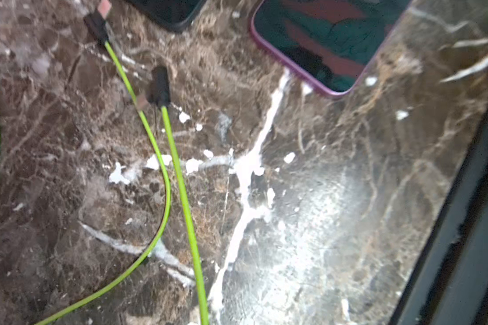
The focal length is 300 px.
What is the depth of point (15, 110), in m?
0.172
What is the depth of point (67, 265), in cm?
16.7
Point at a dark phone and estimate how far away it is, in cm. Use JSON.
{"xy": [327, 14], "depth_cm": 17.4}
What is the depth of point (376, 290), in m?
0.172
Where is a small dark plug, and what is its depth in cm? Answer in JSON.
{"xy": [159, 87], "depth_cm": 17.1}
